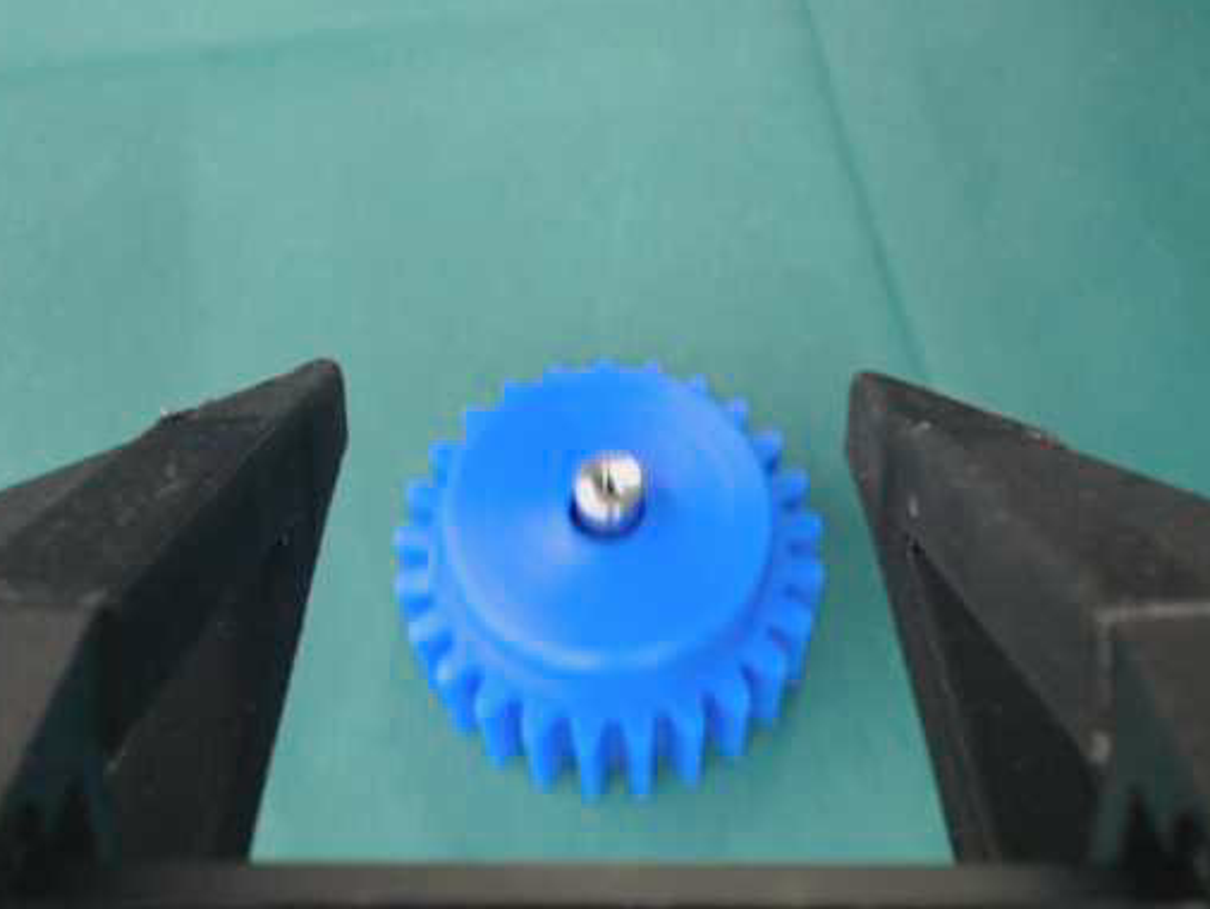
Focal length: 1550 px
1. Before I pick it up, is the gear at (x=608, y=599) wider than 100 millimetres? True or false?
False.
2. need distance the hub at (x=608, y=486) to the gear at (x=608, y=599)
Roughly is fine. Say it as you would aloud.
Nineteen millimetres.
